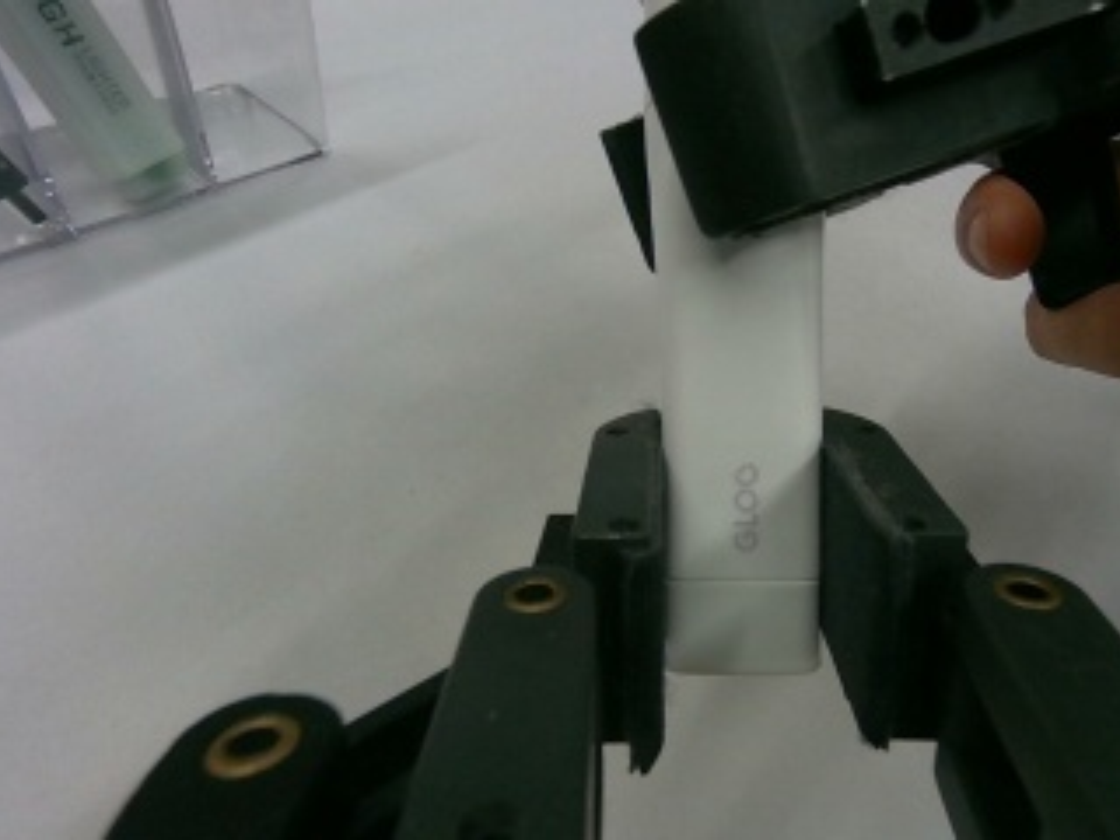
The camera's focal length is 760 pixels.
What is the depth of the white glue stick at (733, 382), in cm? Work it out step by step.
Real span: about 1.6 cm
Opposite edges: (666, 385), (816, 379)
Span in pixels = sqrt((816 - 666)^2 + (385 - 379)^2) = 150 px
Depth = focal length * real span / span in pixels = 760 * 1.6 / 150 = 8.1 cm
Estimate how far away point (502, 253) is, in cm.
24.2
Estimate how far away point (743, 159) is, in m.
0.076
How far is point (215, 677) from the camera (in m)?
0.141
